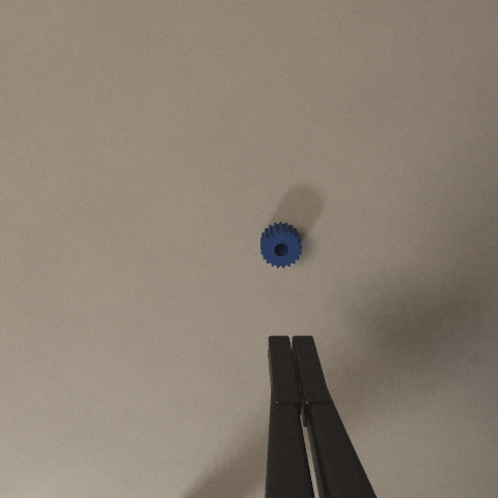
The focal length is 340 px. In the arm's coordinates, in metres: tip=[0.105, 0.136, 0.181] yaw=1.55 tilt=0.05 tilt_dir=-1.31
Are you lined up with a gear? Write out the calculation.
Gear: pixel (281, 251)
Going straight down, the gripper lands at: (278, 244)
Offset right in the picture: about 0.002 m
Offset up in the picture: about -0.001 m
Picture right, in the arm's axes = (cos(yaw), sin(yaw)) = (cos(1.55), sin(1.55)) = (0.021, 1.000)
Picture up, in the arm's axes = (-sin(yaw), cos(yaw)) = (-1.000, 0.021)
Move = offset right * picture right + offset up * picture up = 0.002 * (0.021, 1.000) + (-0.001) * (-1.000, 0.021) = (0.001, 0.002) m
Goal = tip + move = (0.105, 0.136) + (0.001, 0.002) = (0.106, 0.138) m
Distance to move = sqrt(0.001^2 + 0.002^2) = 0.002 m
Lined up (within 0.02 m)? 0.002 < 0.02, so yes
